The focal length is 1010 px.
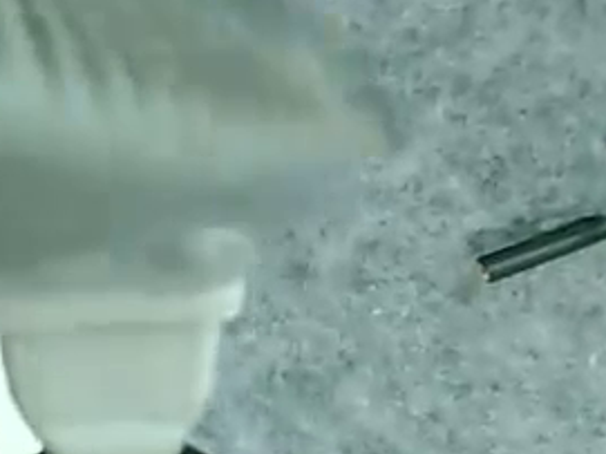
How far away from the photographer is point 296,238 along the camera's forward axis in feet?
0.61

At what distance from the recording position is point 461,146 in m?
0.19

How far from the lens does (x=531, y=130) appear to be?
18.9cm

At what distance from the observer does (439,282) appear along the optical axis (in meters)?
0.19

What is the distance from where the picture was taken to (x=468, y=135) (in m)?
0.19

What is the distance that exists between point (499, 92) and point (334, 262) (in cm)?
4.3

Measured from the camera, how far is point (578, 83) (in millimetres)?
189

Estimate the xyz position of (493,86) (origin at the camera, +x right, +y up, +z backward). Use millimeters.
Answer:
(34, 25, -187)

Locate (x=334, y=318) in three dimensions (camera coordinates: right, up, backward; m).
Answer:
(0.006, -0.017, -0.187)

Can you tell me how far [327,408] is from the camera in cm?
18.8

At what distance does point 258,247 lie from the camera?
0.604 ft

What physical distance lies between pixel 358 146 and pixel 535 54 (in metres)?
0.04

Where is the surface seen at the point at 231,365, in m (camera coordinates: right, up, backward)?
(-0.013, -0.026, -0.185)

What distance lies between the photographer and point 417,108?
0.610 ft
